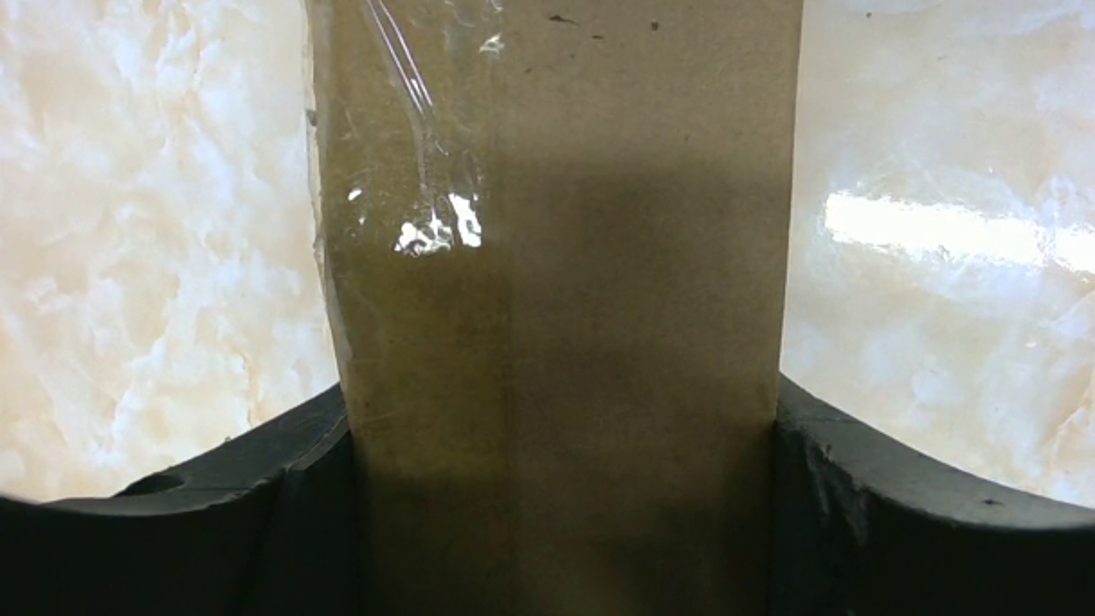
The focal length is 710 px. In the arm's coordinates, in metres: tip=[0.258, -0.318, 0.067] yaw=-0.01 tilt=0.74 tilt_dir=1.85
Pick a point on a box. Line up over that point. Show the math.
Box: at (557, 126)
Spot straight below the gripper: (568, 354)
Offset right in the picture ≈ 0.015 m
Offset up in the picture ≈ 0.045 m
Picture right, in the arm's axes = (cos(yaw), sin(yaw)) = (cos(-0.01), sin(-0.01)) = (1.000, -0.010)
Picture up, in the arm's axes = (-sin(yaw), cos(yaw)) = (0.010, 1.000)
Move = offset right × picture right + offset up × picture up = 0.015 × (1.000, -0.010) + 0.045 × (0.010, 1.000) = (0.015, 0.045) m
Target = tip + move = (0.258, -0.318) + (0.015, 0.045) = (0.273, -0.273) m
Distance to move = √(0.015² + 0.045²) = 0.047 m
Lined up already (within 0.02 m)? 0.047 ≥ 0.02, so no
